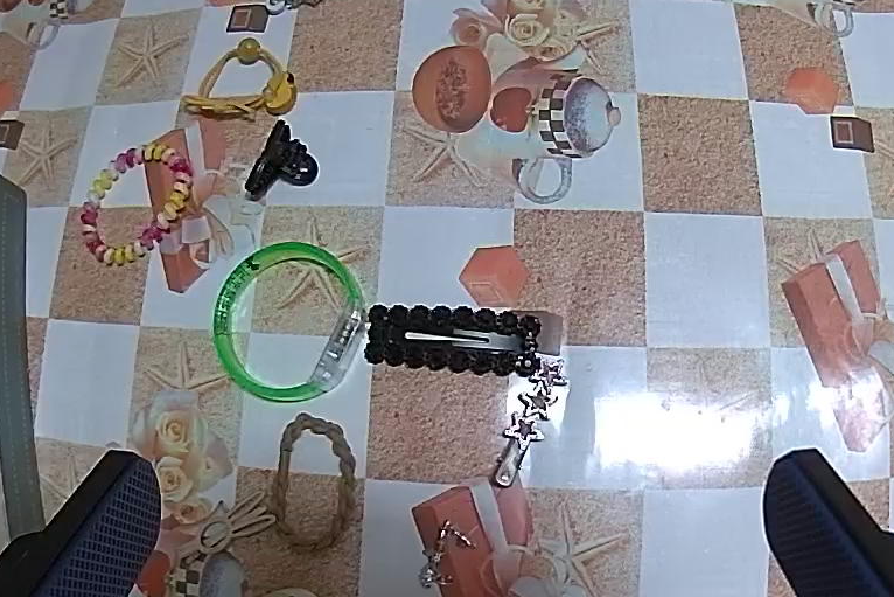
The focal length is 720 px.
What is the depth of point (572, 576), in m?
0.29
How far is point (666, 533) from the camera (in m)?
0.30
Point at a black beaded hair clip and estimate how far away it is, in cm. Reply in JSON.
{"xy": [462, 340], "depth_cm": 32.9}
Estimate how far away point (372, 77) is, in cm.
37.6
